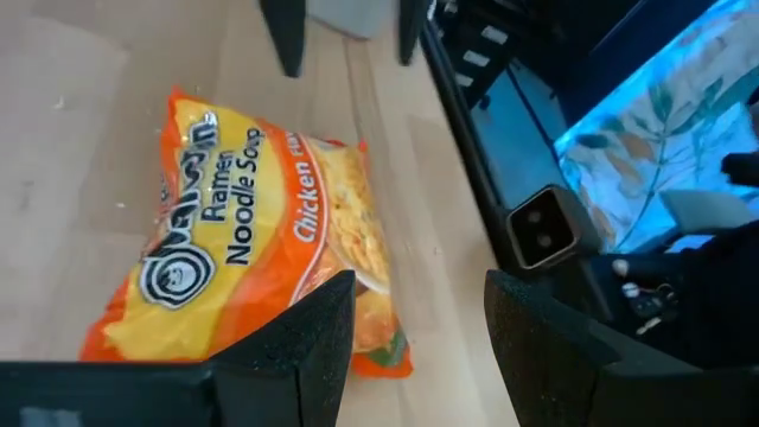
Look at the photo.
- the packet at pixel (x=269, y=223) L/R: left
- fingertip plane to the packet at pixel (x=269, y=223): 4.6 cm
